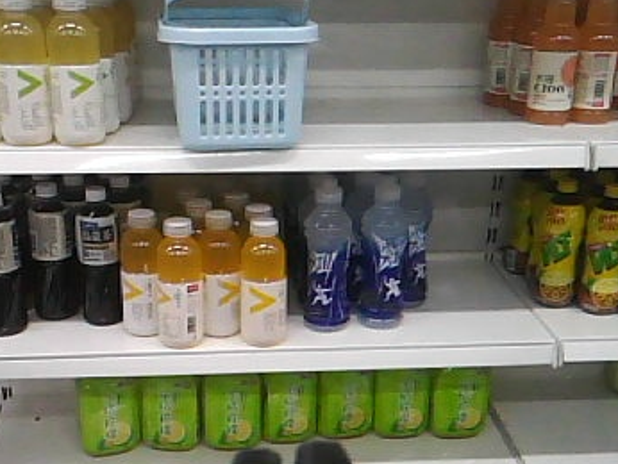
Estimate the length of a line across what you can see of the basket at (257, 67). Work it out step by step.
Actual size: about 16.5 cm
Edge pixels: (172, 67), (306, 67)
Size in pixels = 306 - 172 = 134 px
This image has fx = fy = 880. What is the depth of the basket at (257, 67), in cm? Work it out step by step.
Depth = focal length * actual size / size in pixels = 880 * 16.5 / 134 = 108.4 cm
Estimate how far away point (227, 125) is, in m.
1.113
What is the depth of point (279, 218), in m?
1.381
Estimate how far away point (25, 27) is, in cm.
108.8
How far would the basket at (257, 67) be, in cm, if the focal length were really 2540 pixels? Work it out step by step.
Depth = focal length * actual size / size in pixels = 2540 * 16.5 / 134 = 312.8 cm
